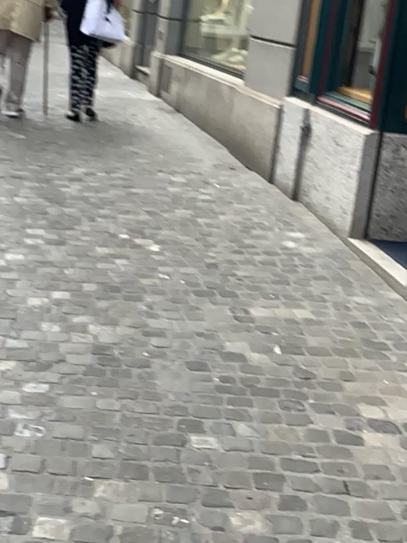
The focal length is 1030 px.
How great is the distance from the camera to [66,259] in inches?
186

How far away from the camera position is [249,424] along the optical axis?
10.7 ft

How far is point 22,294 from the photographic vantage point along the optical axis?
13.8 feet

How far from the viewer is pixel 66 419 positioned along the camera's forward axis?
3.15m

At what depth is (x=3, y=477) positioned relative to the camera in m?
2.75

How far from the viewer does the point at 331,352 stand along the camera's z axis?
399 cm

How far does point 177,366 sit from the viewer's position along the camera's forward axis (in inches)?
145
